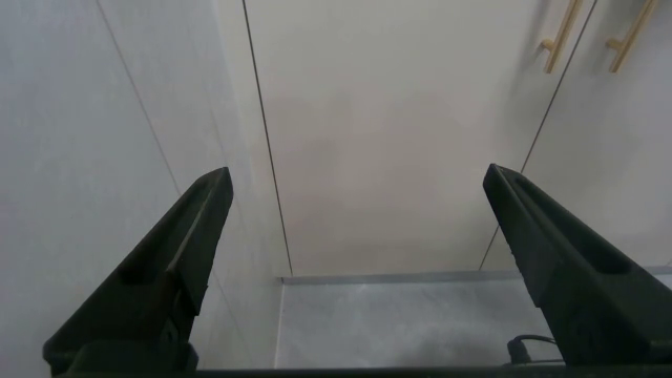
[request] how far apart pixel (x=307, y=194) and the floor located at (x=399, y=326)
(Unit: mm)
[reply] 393 millimetres
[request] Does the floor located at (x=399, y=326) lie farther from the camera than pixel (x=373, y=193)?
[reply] yes
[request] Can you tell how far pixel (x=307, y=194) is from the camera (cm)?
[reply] 56.0 centimetres
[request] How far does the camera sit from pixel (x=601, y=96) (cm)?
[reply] 45.1 centimetres
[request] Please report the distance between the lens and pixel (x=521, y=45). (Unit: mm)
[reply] 403 millimetres
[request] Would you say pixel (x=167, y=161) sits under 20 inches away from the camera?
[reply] yes
